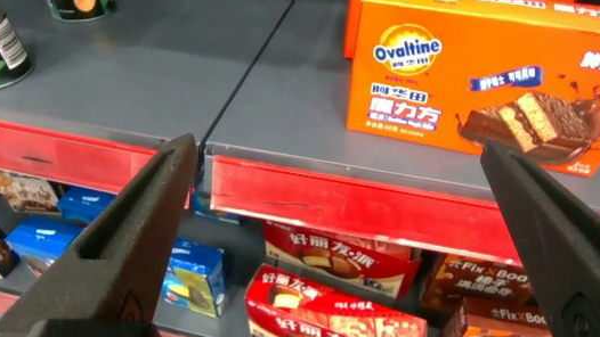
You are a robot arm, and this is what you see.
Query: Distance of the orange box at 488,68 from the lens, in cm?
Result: approx. 22.3 cm
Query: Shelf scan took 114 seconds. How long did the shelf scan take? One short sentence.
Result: The shelf scan took 114 seconds.
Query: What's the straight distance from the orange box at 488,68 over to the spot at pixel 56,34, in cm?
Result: approx. 42.0 cm
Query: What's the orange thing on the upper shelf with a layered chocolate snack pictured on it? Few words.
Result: Ovaltine snack box
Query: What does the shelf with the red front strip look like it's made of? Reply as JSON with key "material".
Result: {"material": "metal"}
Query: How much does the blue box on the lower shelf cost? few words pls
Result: Can't tell from the photo
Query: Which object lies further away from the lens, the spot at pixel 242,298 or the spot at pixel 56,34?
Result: the spot at pixel 242,298
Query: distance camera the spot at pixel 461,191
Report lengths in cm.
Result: approx. 25.1 cm
